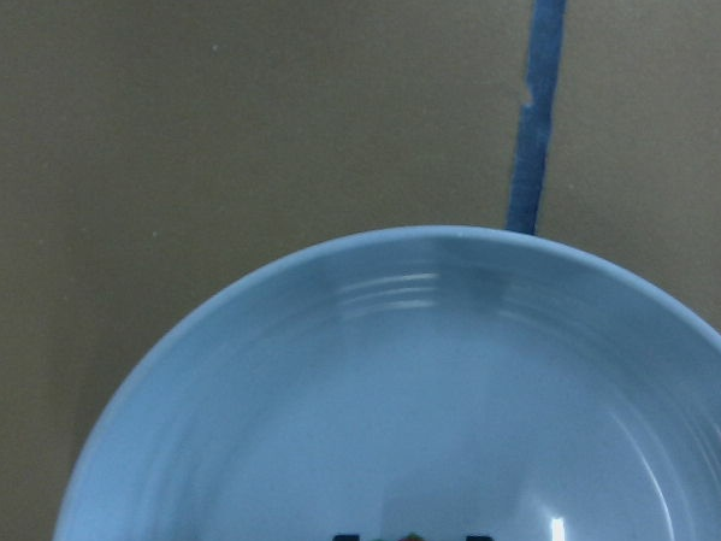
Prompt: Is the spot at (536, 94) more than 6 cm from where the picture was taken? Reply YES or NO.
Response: YES

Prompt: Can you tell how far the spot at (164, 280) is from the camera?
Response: The z-distance from the camera to the spot at (164, 280) is 16.5 cm.

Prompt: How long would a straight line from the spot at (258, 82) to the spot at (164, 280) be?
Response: The spot at (258, 82) and the spot at (164, 280) are 6.5 cm apart.

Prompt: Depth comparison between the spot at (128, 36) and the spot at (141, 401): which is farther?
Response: Looking at the spot at (128, 36) and the spot at (141, 401), the one further back is the spot at (128, 36).

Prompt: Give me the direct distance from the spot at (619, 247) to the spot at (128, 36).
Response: The Euclidean distance from the spot at (619, 247) to the spot at (128, 36) measures 15.7 cm.

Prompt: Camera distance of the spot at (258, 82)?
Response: The camera sees the spot at (258, 82) at a depth of 16.4 cm.

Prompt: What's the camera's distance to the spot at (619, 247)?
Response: The distance between the lens and the spot at (619, 247) is 15.9 cm.

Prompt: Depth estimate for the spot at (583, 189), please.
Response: The estimated depth of the spot at (583, 189) from the camera is 15.9 cm.

